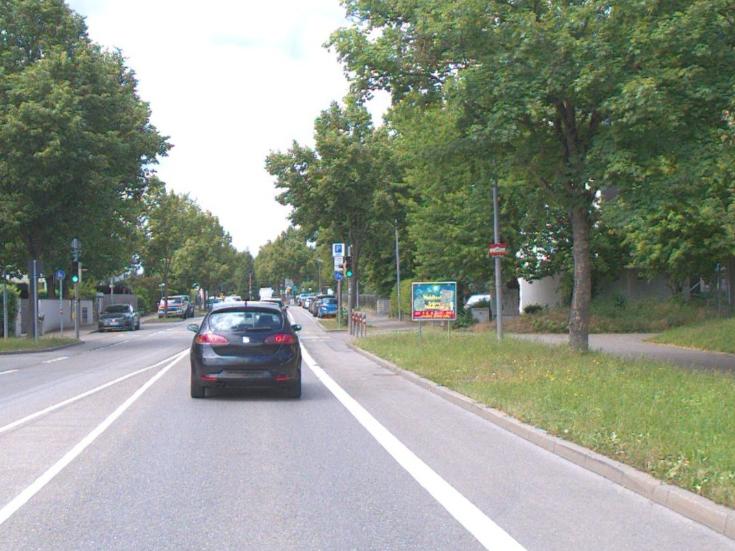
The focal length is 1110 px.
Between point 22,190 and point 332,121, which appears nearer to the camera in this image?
point 22,190

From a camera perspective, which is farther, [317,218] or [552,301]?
[317,218]

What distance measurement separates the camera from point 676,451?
33.8ft

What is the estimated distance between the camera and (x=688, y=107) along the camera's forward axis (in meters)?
21.8

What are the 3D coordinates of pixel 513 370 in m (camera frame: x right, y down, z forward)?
(2.68, 1.68, 20.75)

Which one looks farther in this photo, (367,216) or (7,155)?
(367,216)

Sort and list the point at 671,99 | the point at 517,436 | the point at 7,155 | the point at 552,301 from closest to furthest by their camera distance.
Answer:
1. the point at 517,436
2. the point at 671,99
3. the point at 7,155
4. the point at 552,301

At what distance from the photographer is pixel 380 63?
23819 mm

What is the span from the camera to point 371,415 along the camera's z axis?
47.2ft

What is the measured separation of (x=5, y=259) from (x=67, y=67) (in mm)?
7774

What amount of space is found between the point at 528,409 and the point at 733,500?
557cm

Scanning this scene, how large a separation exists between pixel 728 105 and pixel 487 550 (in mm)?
17065

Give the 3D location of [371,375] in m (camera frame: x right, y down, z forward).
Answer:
(0.08, 1.89, 21.94)

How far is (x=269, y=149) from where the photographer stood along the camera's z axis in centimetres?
5463

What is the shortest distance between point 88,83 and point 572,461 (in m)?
30.3

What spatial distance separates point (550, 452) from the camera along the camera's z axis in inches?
448

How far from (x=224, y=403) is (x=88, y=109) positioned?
2402 cm

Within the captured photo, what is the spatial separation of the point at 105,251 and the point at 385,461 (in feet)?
177

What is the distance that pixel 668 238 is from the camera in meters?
36.7

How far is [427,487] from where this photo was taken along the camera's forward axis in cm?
907

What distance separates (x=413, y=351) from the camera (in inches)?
1012

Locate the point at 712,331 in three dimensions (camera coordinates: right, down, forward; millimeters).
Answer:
(10402, 1625, 34521)

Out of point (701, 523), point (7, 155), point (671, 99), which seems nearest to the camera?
point (701, 523)
